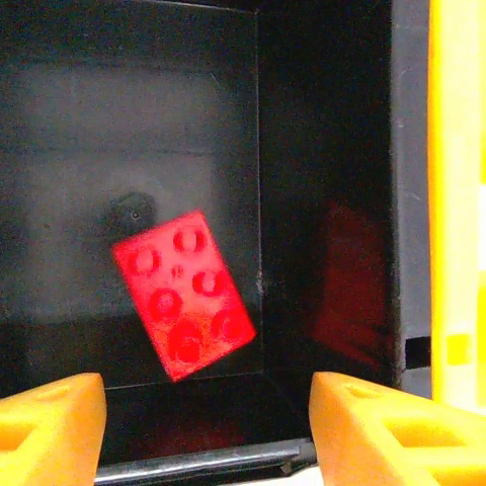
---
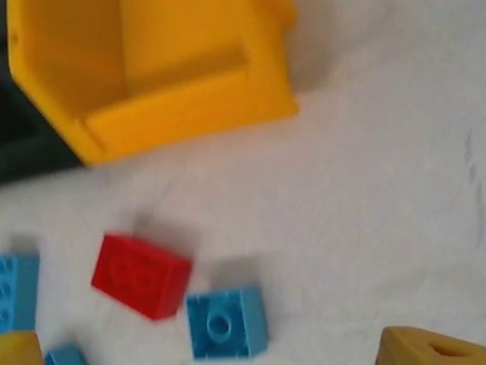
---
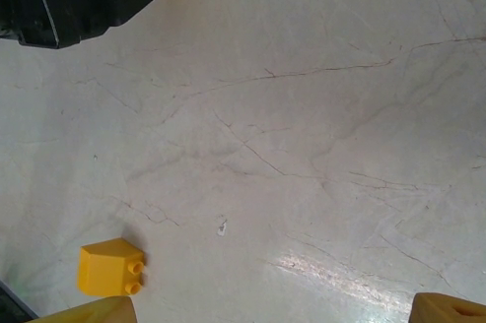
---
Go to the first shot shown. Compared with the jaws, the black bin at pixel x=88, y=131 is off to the left.
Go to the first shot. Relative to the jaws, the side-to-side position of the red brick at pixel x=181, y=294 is 0.8 centimetres left.
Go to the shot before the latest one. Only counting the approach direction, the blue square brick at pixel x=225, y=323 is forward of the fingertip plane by 11.4 centimetres.
